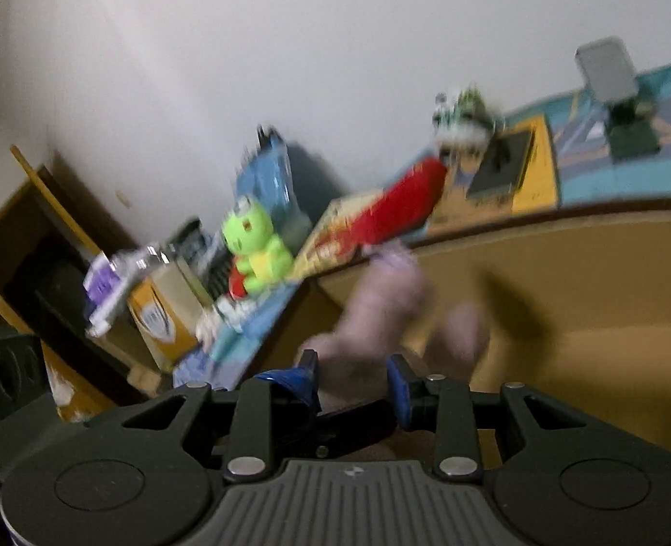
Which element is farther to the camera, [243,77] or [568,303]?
[243,77]

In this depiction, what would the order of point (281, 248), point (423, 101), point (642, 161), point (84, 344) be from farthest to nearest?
1. point (84, 344)
2. point (281, 248)
3. point (423, 101)
4. point (642, 161)

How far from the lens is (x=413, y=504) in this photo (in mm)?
50

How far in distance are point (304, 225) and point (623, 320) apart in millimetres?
597

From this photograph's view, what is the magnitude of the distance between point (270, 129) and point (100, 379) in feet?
9.959

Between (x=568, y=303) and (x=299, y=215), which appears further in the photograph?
(x=299, y=215)

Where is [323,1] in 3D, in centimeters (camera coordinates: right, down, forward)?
(-2.7, -44.6, 47.1)

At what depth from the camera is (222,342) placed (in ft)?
2.042

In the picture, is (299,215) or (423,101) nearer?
(423,101)

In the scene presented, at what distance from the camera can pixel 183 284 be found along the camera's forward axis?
728 mm

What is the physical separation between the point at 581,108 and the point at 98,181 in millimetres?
1807

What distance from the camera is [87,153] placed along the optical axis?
125.2cm

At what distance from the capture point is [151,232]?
1503 mm

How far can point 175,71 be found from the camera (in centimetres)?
71.6

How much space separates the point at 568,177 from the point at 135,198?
1.489m

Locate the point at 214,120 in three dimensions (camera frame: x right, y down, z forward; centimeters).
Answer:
(-29.9, -37.1, 79.4)

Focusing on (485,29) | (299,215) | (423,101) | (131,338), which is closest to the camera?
(485,29)

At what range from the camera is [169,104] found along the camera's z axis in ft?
2.666

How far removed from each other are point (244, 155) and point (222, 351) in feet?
1.577

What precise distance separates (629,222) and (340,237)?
1.595ft

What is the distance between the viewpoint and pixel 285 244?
68.1cm

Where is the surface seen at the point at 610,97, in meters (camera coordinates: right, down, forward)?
(0.313, -0.206, 0.289)

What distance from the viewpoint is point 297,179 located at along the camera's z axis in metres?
0.827
